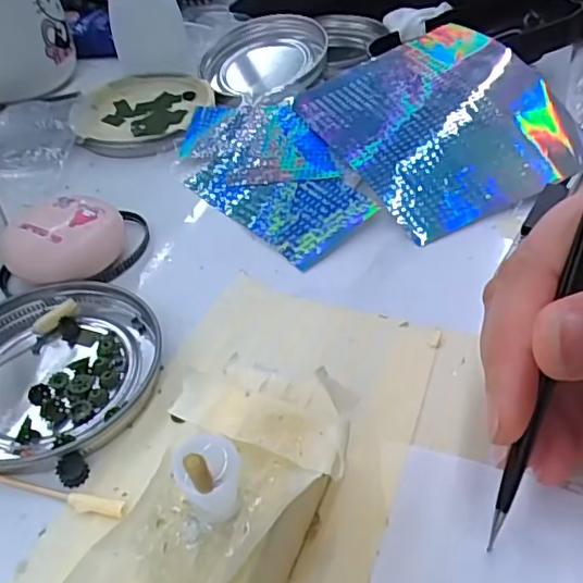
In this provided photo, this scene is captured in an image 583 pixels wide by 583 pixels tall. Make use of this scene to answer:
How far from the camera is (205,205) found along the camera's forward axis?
0.290 metres

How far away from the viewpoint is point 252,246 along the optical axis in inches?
10.40

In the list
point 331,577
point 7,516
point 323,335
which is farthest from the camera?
point 323,335

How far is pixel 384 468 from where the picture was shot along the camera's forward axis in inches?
7.21

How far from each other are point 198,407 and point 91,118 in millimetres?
249

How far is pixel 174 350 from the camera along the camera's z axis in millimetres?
223

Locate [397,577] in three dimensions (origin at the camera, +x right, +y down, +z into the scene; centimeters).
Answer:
(2.8, 7.4, 16.0)

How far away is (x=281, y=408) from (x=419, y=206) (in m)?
0.135

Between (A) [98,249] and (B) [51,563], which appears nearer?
(B) [51,563]

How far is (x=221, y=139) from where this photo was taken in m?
0.315

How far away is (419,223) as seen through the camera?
26.1 cm

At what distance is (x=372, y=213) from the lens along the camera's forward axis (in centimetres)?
26.3

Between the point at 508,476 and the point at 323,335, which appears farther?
the point at 323,335

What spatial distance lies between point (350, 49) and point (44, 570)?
367mm

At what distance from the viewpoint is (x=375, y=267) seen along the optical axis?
0.250 m

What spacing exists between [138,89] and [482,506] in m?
0.310

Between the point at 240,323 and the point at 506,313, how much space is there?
0.354 feet

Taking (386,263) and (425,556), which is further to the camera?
(386,263)

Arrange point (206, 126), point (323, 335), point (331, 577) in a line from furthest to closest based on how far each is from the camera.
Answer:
point (206, 126)
point (323, 335)
point (331, 577)

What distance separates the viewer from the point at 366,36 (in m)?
0.416

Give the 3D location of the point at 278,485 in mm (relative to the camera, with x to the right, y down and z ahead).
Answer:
(-3, 46, 147)

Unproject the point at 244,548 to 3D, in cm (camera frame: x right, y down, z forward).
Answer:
(-1.0, 5.7, 13.6)

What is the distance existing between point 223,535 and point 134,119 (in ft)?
0.906
